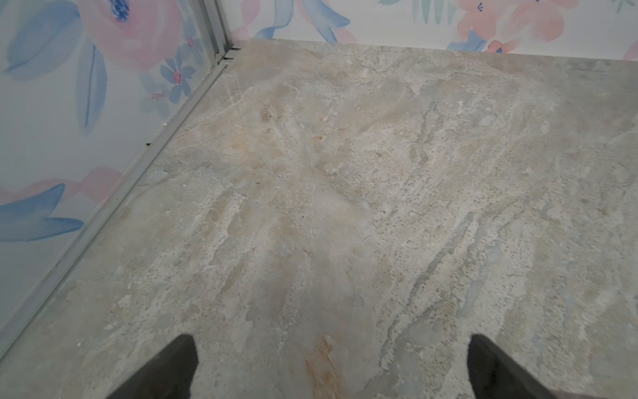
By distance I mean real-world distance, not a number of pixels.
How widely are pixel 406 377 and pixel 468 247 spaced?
9.8 centimetres

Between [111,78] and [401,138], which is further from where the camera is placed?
[111,78]

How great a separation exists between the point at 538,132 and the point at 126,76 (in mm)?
444

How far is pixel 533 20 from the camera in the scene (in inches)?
13.94

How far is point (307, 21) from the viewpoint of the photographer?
1.371 ft

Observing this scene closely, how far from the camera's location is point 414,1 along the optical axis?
0.371 metres

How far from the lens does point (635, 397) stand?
153mm

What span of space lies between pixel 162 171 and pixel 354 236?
19.6cm

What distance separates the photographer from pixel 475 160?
0.854 feet

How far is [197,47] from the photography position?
42.2 cm

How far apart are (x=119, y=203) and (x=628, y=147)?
0.478 m

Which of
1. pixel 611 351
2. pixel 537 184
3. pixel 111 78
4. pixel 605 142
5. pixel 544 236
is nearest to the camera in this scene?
pixel 611 351

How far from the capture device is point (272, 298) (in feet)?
0.665

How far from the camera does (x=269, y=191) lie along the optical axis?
0.849 feet

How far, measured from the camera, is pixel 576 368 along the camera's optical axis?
0.163 metres

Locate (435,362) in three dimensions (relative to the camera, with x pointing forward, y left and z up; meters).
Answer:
(0.172, -0.070, -0.090)

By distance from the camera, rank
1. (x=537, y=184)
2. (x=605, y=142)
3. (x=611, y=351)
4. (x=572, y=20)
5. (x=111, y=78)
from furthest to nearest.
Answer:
(x=572, y=20) → (x=111, y=78) → (x=605, y=142) → (x=537, y=184) → (x=611, y=351)

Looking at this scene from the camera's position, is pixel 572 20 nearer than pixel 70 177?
No

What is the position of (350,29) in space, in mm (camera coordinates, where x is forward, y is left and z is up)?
(413, -48, 240)

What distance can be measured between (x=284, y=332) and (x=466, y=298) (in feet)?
0.403

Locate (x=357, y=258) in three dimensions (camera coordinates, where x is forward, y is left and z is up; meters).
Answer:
(0.214, -0.029, -0.041)
